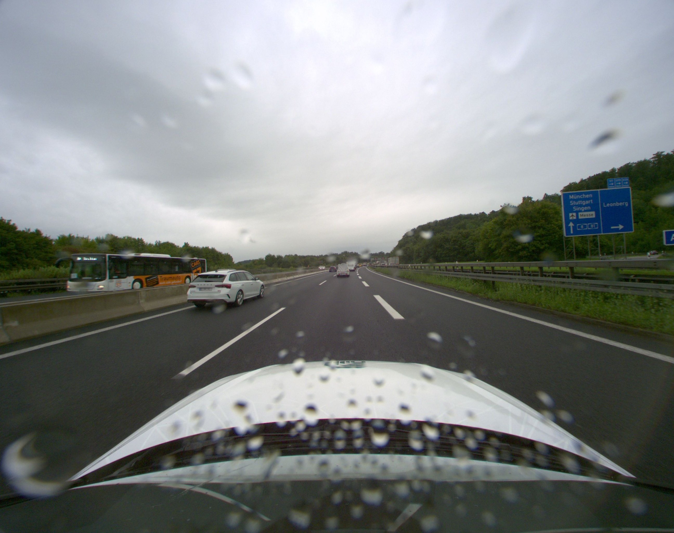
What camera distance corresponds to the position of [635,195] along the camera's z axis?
22.8 m

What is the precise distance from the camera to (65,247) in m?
47.7

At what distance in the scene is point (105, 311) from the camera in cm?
771

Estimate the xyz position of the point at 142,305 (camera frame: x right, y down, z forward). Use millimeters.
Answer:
(-7166, 1432, 9081)

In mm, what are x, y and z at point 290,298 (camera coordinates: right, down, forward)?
(-2528, 1634, 12359)

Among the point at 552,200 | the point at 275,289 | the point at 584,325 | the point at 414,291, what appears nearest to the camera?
the point at 584,325

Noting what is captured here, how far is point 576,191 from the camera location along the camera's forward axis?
23233mm

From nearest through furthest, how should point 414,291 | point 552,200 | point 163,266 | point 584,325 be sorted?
1. point 584,325
2. point 414,291
3. point 163,266
4. point 552,200

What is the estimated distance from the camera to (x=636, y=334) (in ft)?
18.0

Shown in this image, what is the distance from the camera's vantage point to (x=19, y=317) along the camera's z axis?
5.75 meters

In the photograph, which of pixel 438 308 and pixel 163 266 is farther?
pixel 163 266

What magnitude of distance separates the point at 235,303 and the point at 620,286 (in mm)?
11596

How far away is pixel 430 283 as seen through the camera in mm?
19804

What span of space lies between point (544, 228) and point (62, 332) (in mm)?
50900

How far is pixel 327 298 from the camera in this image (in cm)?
1232

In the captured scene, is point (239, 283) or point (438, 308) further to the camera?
point (239, 283)

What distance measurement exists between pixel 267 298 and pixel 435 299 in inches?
309

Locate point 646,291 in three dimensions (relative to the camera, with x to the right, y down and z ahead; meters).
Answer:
(7.18, 0.61, 5.95)

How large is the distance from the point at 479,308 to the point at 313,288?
1128 centimetres

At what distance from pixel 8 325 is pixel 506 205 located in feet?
194

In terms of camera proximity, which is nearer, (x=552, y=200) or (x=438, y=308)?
(x=438, y=308)

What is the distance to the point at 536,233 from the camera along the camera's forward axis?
3989cm

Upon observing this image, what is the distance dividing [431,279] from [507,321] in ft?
44.6
